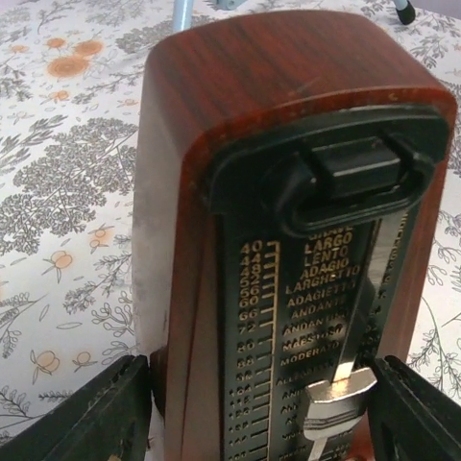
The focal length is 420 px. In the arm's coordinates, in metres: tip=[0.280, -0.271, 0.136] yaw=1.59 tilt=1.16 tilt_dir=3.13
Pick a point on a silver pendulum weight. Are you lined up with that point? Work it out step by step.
Silver pendulum weight: at (339, 399)
Spot straight below the gripper: (261, 379)
Error right in the picture: about 0.016 m
Error up in the picture: about -0.007 m
Picture right, in the arm's axes = (cos(yaw), sin(yaw)) = (cos(1.59), sin(1.59)) = (-0.019, 1.000)
Picture up, in the arm's axes = (-sin(yaw), cos(yaw)) = (-1.000, -0.019)
Move = error right * picture right + error up * picture up = 0.016 * (-0.019, 1.000) + (-0.007) * (-1.000, -0.019) = (0.007, 0.016) m
Target = tip + move = (0.280, -0.271) + (0.007, 0.016) = (0.287, -0.255) m
Length of the move = sqrt(0.007^2 + 0.016^2) = 0.017 m
Lined up (within 0.02 m)? 0.017 < 0.02, so yes
